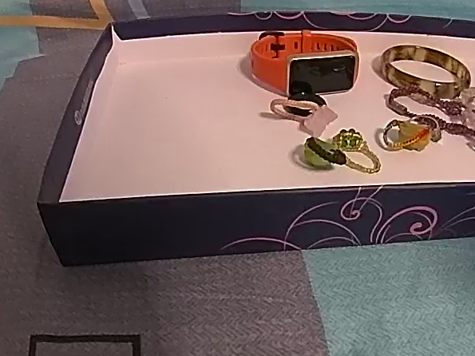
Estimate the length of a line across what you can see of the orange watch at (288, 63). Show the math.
Actual size ~ 6.2 cm
Edge pixels: (251, 65), (358, 61)
Size in pixels = sqrt((358 - 251)**2 + (65 - 61)**2) = 107 px
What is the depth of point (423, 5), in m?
0.365
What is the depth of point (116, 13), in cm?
35.0
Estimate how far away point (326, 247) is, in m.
0.191
